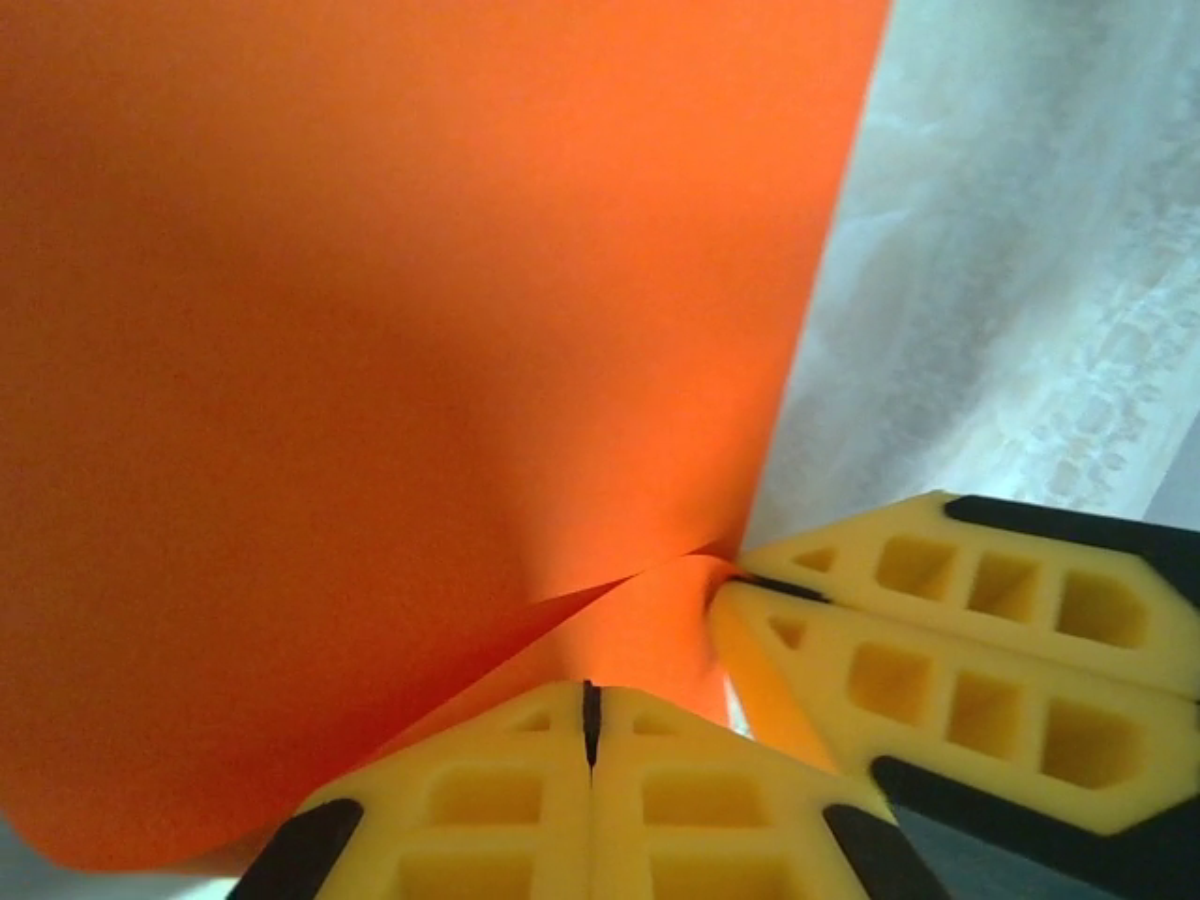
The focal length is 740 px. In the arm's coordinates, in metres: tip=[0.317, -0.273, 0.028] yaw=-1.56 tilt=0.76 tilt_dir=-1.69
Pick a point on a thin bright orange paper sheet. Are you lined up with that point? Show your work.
Thin bright orange paper sheet: at (375, 375)
Spot straight below the gripper: (541, 678)
Offset right in the picture ≈ -0.015 m
Offset up in the picture ≈ 0.048 m
Picture right, in the arm's axes = (cos(yaw), sin(yaw)) = (cos(-1.56), sin(-1.56)) = (0.011, -1.000)
Picture up, in the arm's axes = (-sin(yaw), cos(yaw)) = (1.000, 0.011)
Move = offset right × picture right + offset up × picture up = -0.015 × (0.011, -1.000) + 0.048 × (1.000, 0.011) = (0.048, 0.016) m
New position = tip + move = (0.317, -0.273) + (0.048, 0.016) = (0.365, -0.257) m
Distance to move = √(0.048² + 0.016²) = 0.051 m
Lined up (within 0.02 m)? 0.051 ≥ 0.02, so no
